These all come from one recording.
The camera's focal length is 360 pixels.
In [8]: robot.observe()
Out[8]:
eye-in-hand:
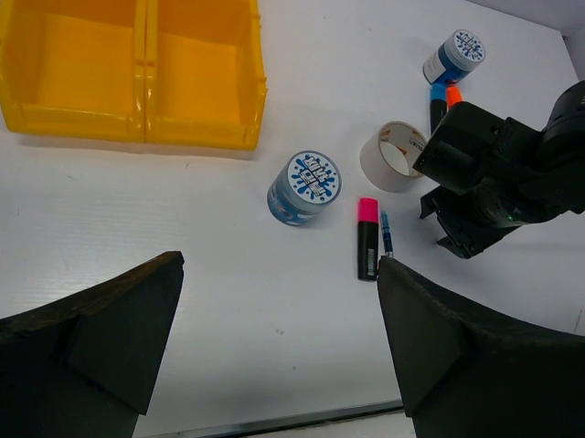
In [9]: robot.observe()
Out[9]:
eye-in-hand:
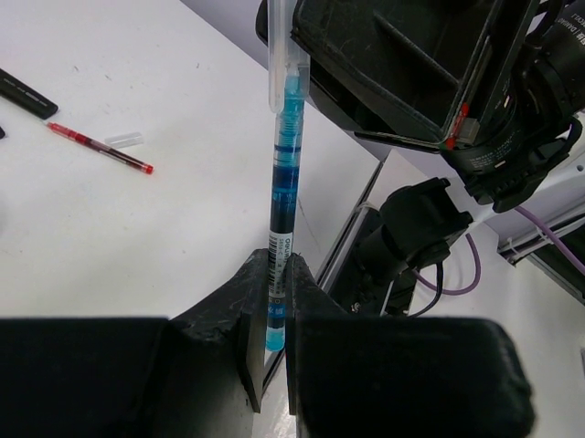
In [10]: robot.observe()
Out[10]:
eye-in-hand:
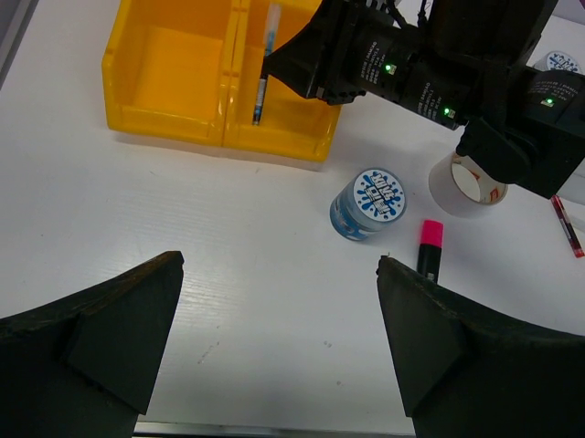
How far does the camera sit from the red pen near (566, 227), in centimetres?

Close to 50.4 cm.

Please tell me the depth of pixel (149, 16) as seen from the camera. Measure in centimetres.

Looks like 41.9 cm.

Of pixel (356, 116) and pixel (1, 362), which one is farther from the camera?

Pixel (356, 116) lies farther out.

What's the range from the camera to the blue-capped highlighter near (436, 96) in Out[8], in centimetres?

57.2 cm, roughly.

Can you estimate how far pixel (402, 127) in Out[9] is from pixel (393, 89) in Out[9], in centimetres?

Straight line: 1.9 cm.

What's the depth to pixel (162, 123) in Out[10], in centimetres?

The depth is 37.8 cm.

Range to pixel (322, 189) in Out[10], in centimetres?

That's 43.9 cm.

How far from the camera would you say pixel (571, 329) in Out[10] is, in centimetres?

46.0 cm.

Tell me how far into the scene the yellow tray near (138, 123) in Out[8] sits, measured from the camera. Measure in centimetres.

That's 35.7 cm.

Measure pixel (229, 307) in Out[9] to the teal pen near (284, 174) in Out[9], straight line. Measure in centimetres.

Roughly 5.7 cm.

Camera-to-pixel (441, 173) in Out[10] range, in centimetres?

Roughly 45.1 cm from the viewpoint.

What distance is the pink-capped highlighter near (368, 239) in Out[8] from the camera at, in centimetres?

The depth is 44.1 cm.

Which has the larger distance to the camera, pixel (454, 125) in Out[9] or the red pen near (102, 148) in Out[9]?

The red pen near (102, 148) in Out[9], I'd say.

